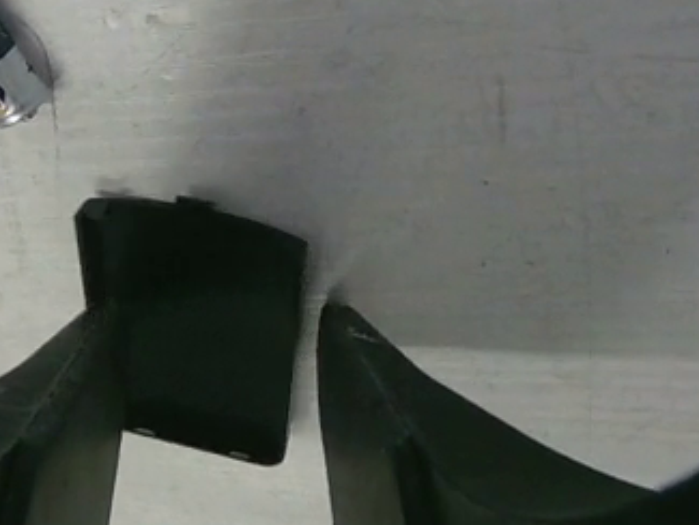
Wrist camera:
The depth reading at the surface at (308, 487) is 7.4 inches.
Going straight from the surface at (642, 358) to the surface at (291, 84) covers 2.9 inches.
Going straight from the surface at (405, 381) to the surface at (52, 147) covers 2.8 inches.
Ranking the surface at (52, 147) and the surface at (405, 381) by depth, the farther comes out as the surface at (52, 147).
